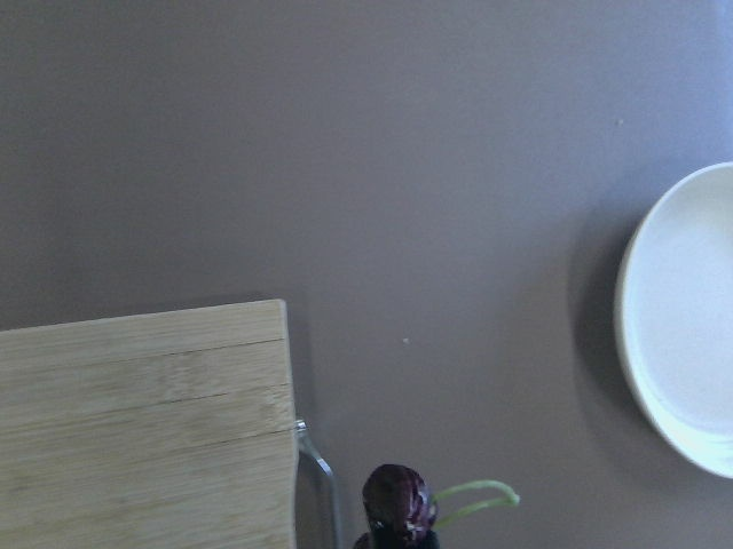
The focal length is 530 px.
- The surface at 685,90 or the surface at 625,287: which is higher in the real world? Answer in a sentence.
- It's the surface at 625,287.
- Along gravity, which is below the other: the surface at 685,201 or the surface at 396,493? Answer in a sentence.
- The surface at 685,201 is lower.
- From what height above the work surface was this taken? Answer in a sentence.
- It's 0.283 meters up.
